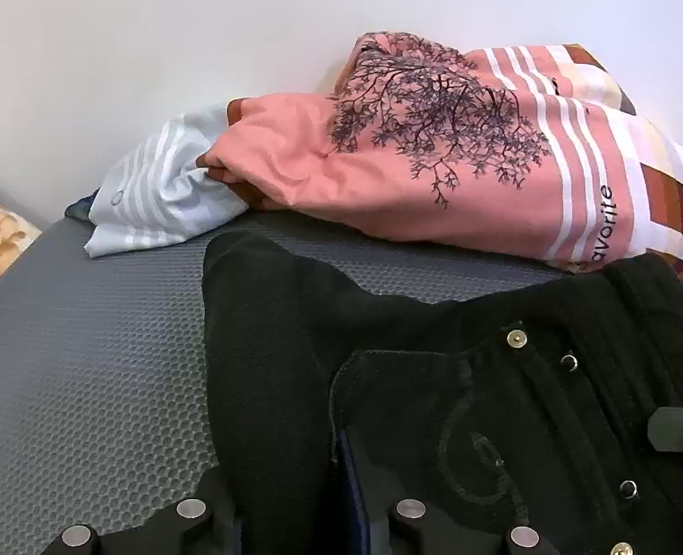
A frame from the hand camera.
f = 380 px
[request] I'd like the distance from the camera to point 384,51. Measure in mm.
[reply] 338 mm
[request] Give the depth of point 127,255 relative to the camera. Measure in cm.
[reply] 30.3 cm
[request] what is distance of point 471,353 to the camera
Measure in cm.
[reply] 17.3 cm
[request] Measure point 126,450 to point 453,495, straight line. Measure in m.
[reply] 0.157 m
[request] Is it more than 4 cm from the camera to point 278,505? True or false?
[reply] True
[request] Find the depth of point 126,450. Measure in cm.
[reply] 15.6 cm
